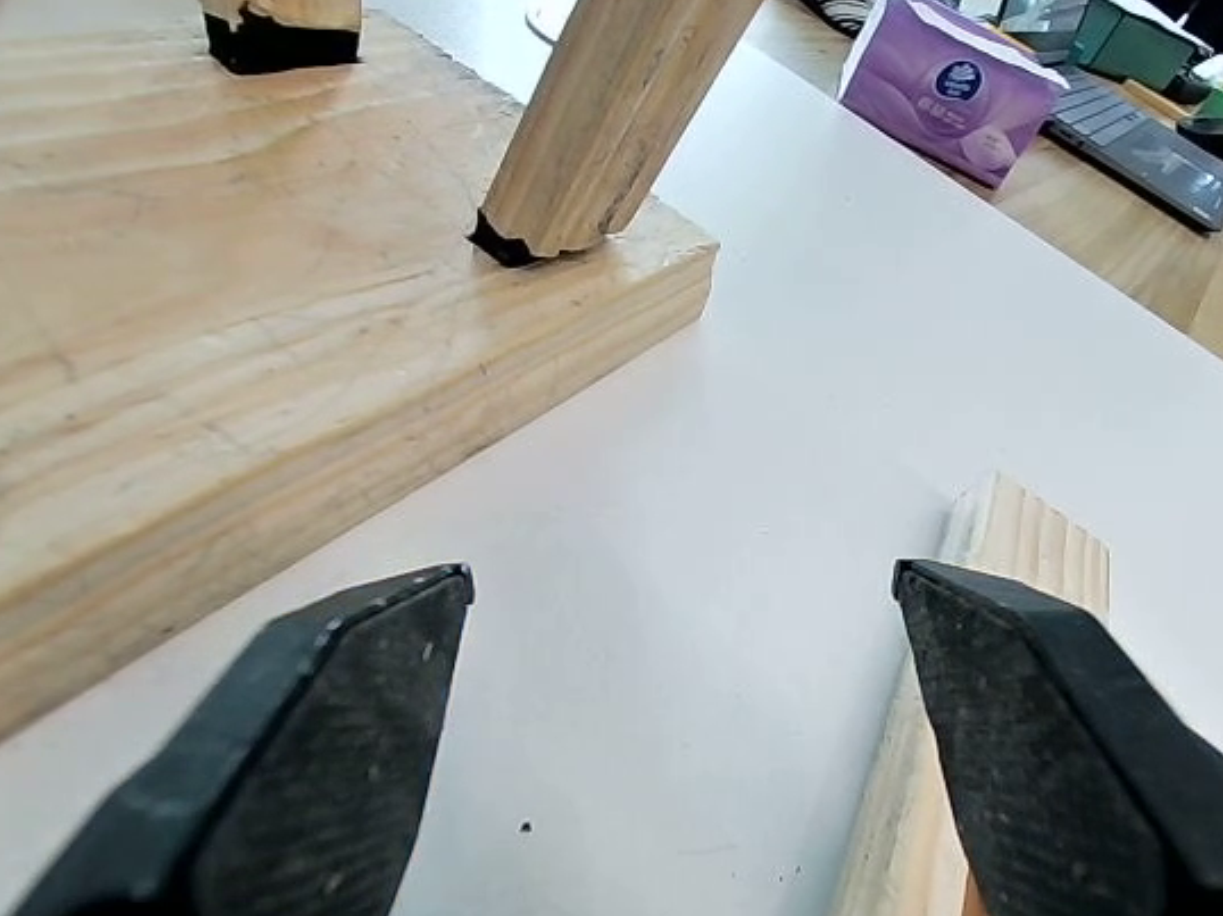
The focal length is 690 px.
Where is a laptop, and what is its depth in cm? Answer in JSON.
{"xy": [1096, 123], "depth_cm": 65.8}
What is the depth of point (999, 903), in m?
0.07
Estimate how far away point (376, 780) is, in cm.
7.6
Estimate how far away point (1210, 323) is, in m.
0.45
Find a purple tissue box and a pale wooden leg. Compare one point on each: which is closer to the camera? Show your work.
Purple tissue box: at (928, 73), depth ≈ 41.7 cm
Pale wooden leg: at (637, 62), depth ≈ 12.8 cm
Compare the depths: 12.8 < 41.7
Answer: pale wooden leg
